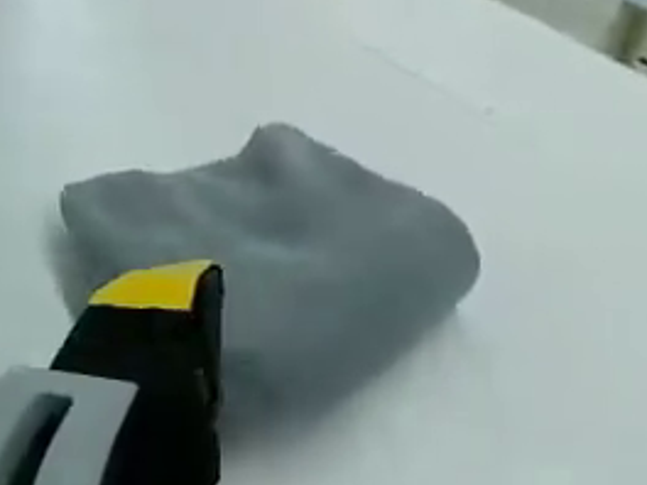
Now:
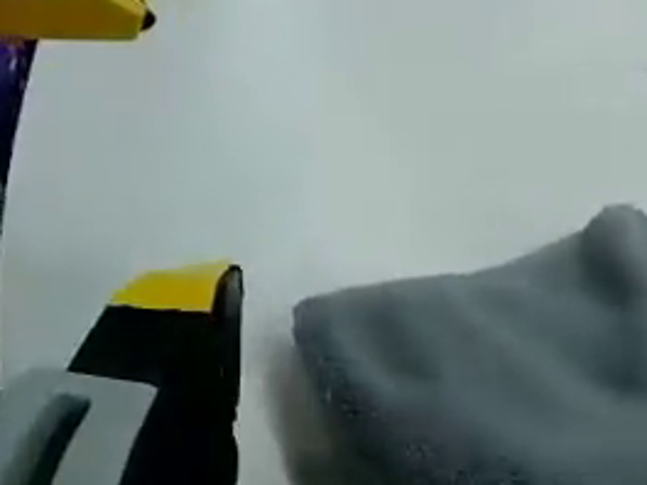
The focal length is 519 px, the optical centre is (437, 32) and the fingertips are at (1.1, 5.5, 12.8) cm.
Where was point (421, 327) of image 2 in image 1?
[135, 198]
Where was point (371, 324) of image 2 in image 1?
[105, 199]
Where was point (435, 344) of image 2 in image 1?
[143, 208]
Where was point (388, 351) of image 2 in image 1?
[115, 213]
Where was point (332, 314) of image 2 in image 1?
[82, 194]
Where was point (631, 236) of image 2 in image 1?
[280, 142]
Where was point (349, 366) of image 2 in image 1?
[91, 221]
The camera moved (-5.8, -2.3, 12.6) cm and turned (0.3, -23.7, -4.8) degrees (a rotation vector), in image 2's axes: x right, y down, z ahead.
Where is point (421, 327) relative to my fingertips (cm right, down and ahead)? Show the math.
In image 1: (135, 198)
Lens distortion: noticeable, but triangulation still works here
With the camera's turn undone = (135, 198) rotated by (-0.3, 23.7, 4.8) degrees = (367, 164)
Parallax in y = 164 − 327 = -163 px
Pixels from centre = 164 − 32 = 132 px
Depth = (focal length × move down − pixels from centre × move ahead) ÷ parallax = (519 × (-2.3) − 132 × 12.6) ÷ (-163) = (-1193.7 − 1663.2) ÷ (-163) = -2856.9 ÷ (-163) = 17.5 cm
Right of the camera ≈ -0.6 cm
Down from the camera ≈ 11.3 cm
Offset = (right, down, depth) − fingertips = (-0.6, 11.3, 17.5) − (1.1, 5.5, 12.8) = (-1.7, 5.8, 4.7) cm
Between the fingers? no
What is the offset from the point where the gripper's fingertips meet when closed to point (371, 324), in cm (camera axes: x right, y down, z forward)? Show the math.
In image 1: (105, 199)
Lens distortion: noticeable, but triangulation still works here
With the camera's turn undone = (105, 199) rotated by (-0.3, 23.7, 4.8) degrees = (345, 161)
Parallax in y = 161 − 324 = -163 px
Pixels from centre = 161 − 32 = 129 px
Depth = (focal length × move down − pixels from centre × move ahead) ÷ parallax = (519 × (-2.3) − 129 × 12.6) ÷ (-163) = (-1193.7 − 1625.4) ÷ (-163) = -2819.1 ÷ (-163) = 17.3 cm
Right of the camera ≈ -2.5 cm
Down from the camera ≈ 11.1 cm
Offset = (right, down, depth) − fingertips = (-2.5, 11.1, 17.3) − (1.1, 5.5, 12.8) = (-3.6, 5.6, 4.5) cm
Between the fingers? no
